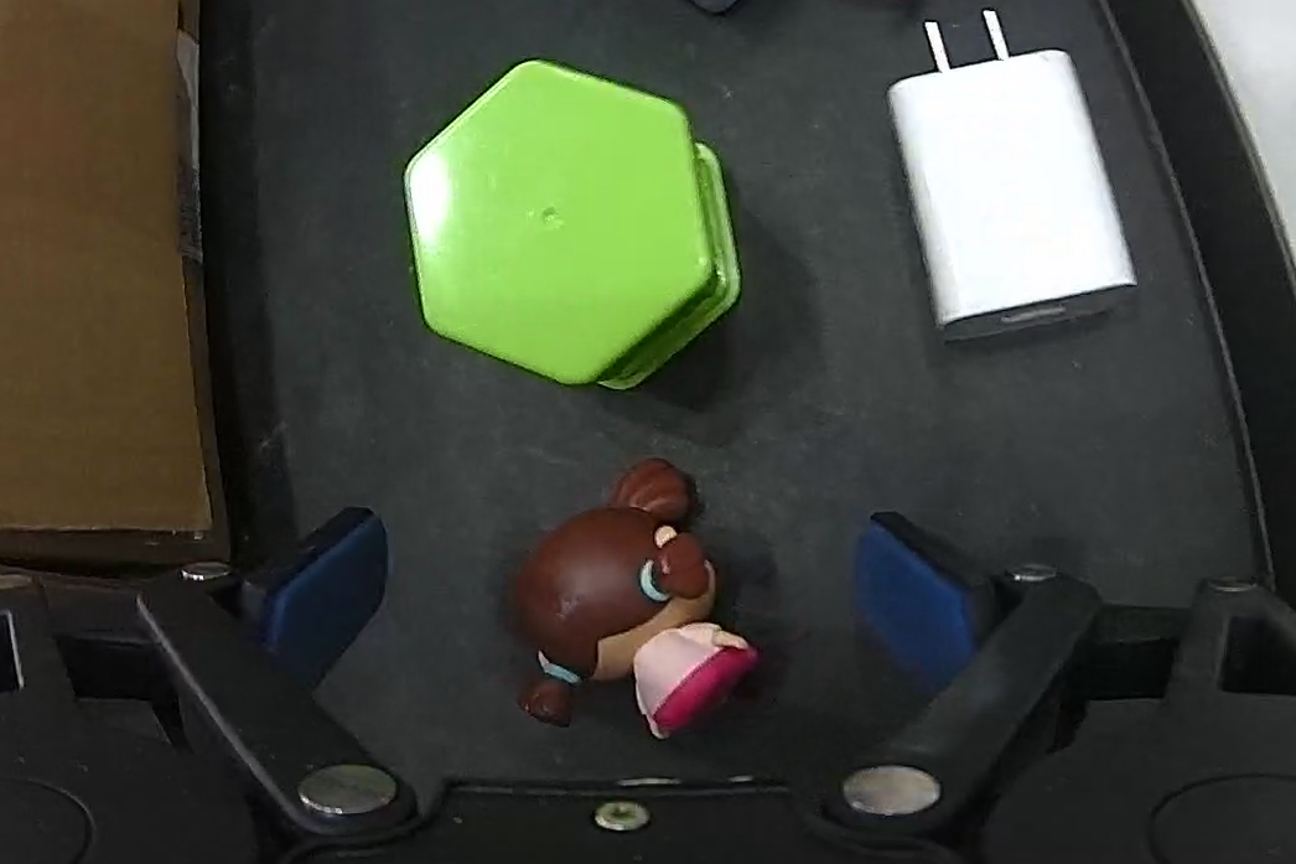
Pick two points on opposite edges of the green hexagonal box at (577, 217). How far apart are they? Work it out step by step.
Real span ~ 4.6 cm
Opposite edges: (523, 368), (625, 86)
Span in the image = sqrt((625 - 523)**2 + (368 - 86)**2) = 300 px
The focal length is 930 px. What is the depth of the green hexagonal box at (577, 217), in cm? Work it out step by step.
Distance = focal length * real span / span in the image = 930 * 4.6 / 300 = 14.3 cm
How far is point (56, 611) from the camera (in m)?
0.077
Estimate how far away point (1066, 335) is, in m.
0.156
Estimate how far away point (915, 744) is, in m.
0.062
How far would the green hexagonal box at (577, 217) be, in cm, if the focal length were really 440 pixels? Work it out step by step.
Distance = focal length * real span / span in the image = 440 * 4.6 / 300 = 6.7 cm
